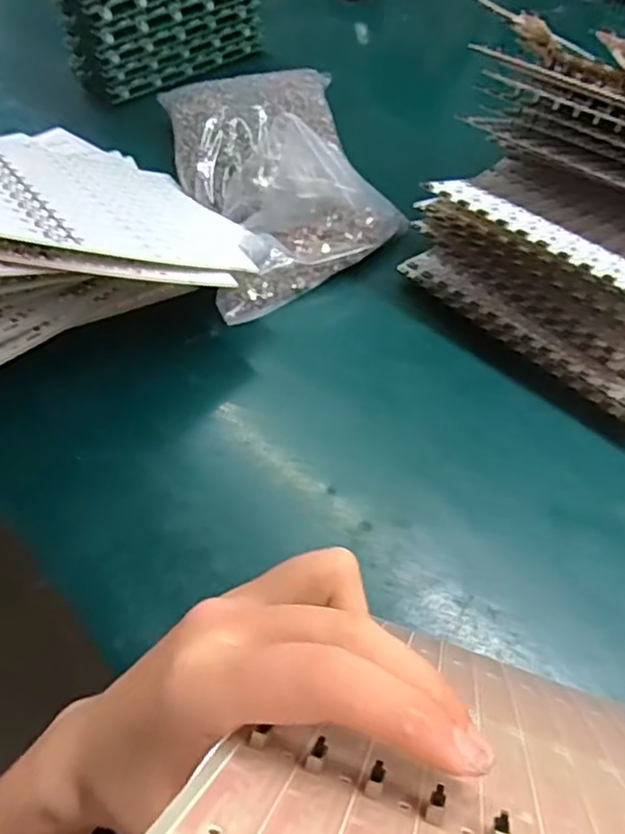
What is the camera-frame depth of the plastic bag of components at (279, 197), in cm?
65.6
